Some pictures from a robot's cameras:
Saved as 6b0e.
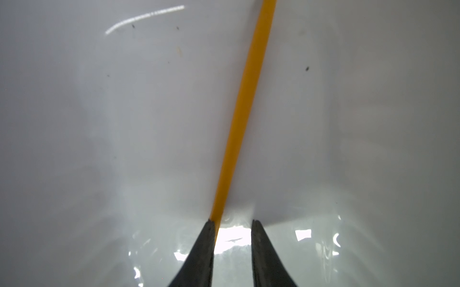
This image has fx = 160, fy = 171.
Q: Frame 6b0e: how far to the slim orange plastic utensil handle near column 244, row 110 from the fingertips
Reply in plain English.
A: The slim orange plastic utensil handle near column 244, row 110 is located 6.6 cm from the end effector's fingertips.
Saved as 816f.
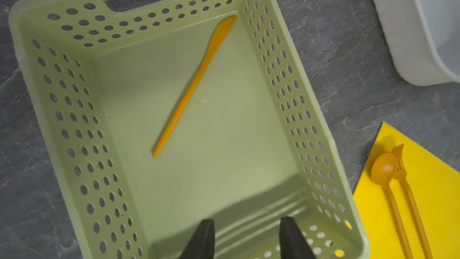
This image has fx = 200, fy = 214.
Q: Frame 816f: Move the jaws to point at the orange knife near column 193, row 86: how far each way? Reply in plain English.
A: In the wrist camera view, aligning the jaws with the orange knife near column 193, row 86 takes a move of 5.8 cm to the left and 0.5 cm up.
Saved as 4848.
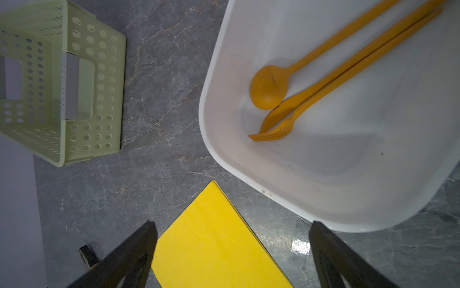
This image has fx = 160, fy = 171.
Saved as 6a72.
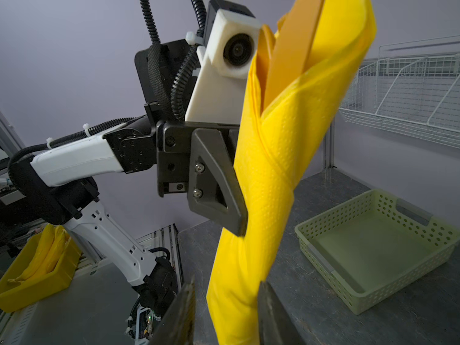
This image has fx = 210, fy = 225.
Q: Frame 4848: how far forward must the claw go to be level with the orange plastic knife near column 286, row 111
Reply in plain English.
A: The gripper's remaining advance to be level with the orange plastic knife near column 286, row 111 is 10.5 cm.
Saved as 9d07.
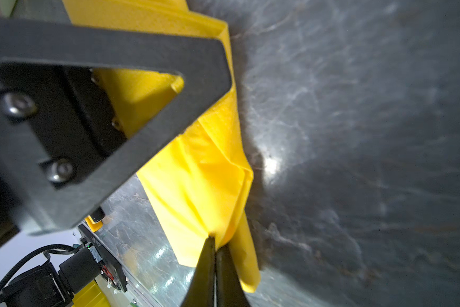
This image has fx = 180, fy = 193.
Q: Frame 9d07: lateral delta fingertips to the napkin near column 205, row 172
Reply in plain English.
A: The arm's lateral step to align the jaws with the napkin near column 205, row 172 is 0.3 cm to the left.
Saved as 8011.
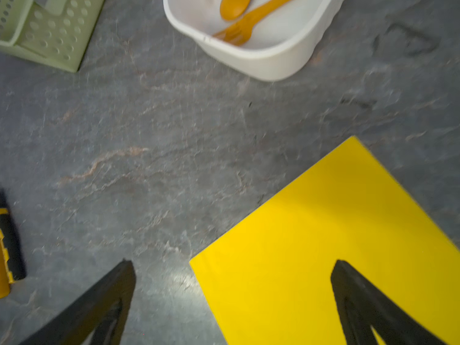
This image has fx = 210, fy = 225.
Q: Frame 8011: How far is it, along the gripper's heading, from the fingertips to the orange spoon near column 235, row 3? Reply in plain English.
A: Ignoring sideways offset, the orange spoon near column 235, row 3 is ahead of the fingertips along the tool axis by 22.5 cm.
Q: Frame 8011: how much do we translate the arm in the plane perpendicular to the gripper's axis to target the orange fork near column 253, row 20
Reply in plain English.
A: Centering the claw on the orange fork near column 253, row 20 means moving it 2.6 cm to the right and 11.0 cm up.
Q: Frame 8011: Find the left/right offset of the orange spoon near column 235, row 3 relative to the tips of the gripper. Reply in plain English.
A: The TCP must translate sideways to align with the orange spoon near column 235, row 3, by 0.7 cm to the right.
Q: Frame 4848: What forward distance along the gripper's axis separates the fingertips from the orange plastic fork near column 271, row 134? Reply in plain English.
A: Projected onto the approach axis, the distance from the fingertips to the orange plastic fork near column 271, row 134 comes to 9.5 cm.
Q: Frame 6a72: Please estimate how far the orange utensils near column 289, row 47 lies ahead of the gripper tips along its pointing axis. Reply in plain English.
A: Only counting the approach direction, the orange utensils near column 289, row 47 are forward of the fingertip plane by 2.6 cm.
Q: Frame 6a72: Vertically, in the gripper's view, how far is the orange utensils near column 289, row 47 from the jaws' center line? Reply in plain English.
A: From the hand camera's perspective, the orange utensils near column 289, row 47 are offset from the gripper centerline by 9.3 cm up.
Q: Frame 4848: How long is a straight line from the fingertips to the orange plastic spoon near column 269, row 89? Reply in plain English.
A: The distance from the fingertips to the orange plastic spoon near column 269, row 89 is 12.9 cm.
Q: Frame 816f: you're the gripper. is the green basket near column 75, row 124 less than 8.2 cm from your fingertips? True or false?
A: false
